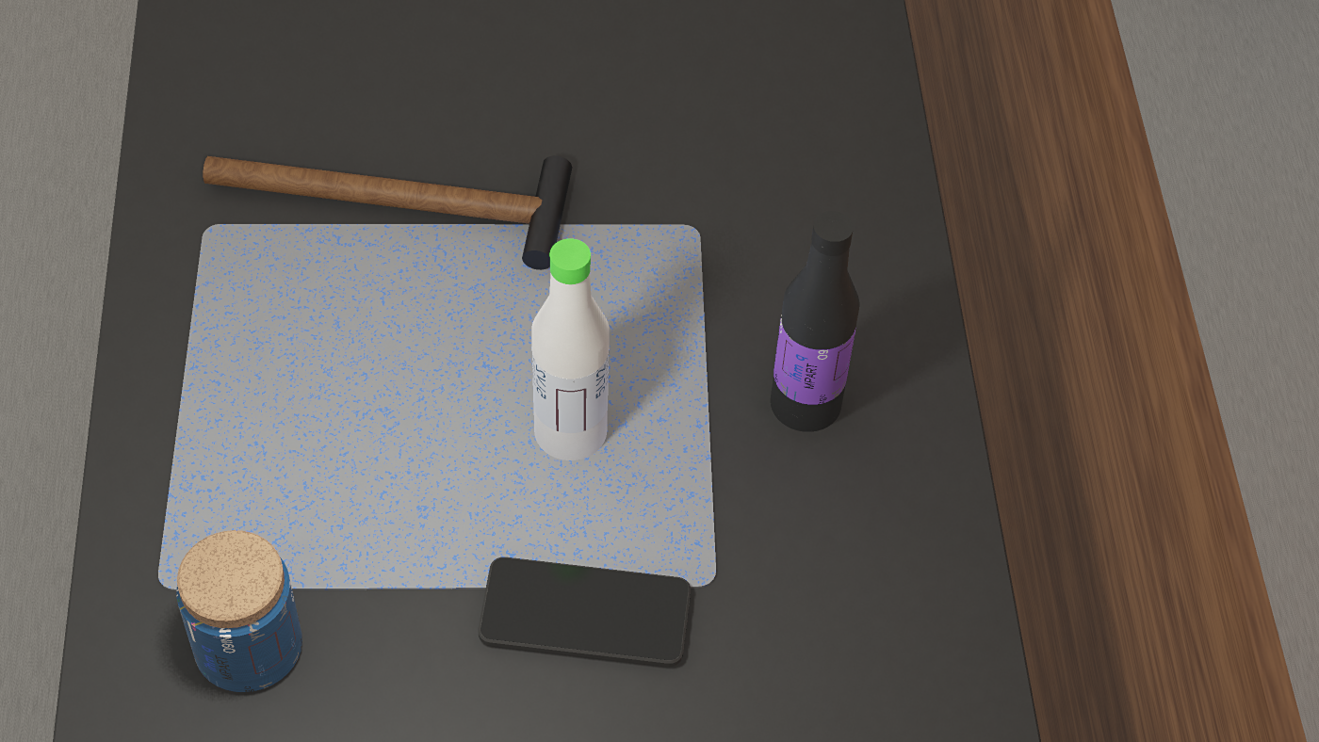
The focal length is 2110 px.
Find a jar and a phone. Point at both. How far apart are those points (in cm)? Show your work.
Jar: pixel (238, 611), depth ≈ 150.5 cm
Phone: pixel (585, 611), depth ≈ 163.1 cm
Difference in the image plane ≈ 24.4 cm
Depth difference = 163.1 - 150.5 = 12.6 cm
Distance = sqrt(difference in the image plane^2 + depth difference^2) = sqrt(24.4^2 + 12.6^2) = 27.5 cm
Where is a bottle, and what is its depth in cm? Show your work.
Location: (570, 359)
Edge pixels: (532, 349), (608, 349)
Size in pixels = 608 - 532 = 76 px
Real size ≈ 5.8 cm
Distance from the camera = focal length * real size / size in pixels = 2110 * 5.8 / 76 = 161.0 cm
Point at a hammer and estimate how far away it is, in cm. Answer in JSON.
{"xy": [415, 195], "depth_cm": 185.1}
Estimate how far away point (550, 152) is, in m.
1.92
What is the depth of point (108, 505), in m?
1.69
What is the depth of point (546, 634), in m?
1.62
